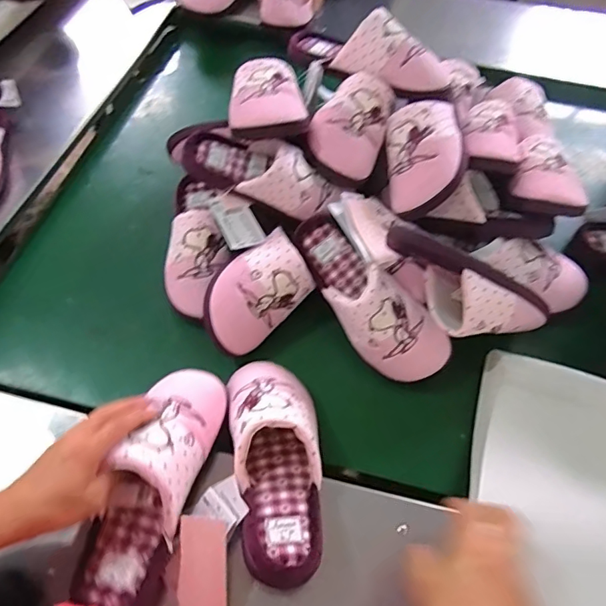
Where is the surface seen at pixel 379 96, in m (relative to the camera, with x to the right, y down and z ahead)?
(0.097, -0.264, 0.616)

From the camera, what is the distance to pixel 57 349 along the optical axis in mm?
657

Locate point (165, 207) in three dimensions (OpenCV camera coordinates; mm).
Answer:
(-215, -148, 751)

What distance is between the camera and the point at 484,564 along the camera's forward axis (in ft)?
1.119

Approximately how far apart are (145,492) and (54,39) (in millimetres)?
907

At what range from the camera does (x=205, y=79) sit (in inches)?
37.46

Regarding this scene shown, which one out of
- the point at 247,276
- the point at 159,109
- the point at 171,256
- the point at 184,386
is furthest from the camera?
the point at 159,109

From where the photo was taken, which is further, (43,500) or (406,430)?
(406,430)

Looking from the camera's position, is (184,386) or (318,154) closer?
(184,386)

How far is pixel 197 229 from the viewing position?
63.3 centimetres

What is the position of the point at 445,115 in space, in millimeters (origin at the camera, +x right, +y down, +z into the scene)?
(178, -234, 603)

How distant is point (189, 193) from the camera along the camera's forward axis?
0.738m

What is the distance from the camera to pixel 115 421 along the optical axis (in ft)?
1.519

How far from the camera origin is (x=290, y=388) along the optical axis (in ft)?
1.778

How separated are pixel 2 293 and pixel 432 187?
0.616 meters

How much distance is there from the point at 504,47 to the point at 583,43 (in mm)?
139

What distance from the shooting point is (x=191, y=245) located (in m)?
0.635

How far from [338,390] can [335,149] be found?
0.305 metres

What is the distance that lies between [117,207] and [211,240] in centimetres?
22.2

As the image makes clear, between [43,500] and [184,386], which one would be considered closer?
[43,500]

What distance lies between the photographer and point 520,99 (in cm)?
74.0

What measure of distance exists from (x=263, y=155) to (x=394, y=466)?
1.410 ft

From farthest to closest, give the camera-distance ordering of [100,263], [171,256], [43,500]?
[100,263] → [171,256] → [43,500]
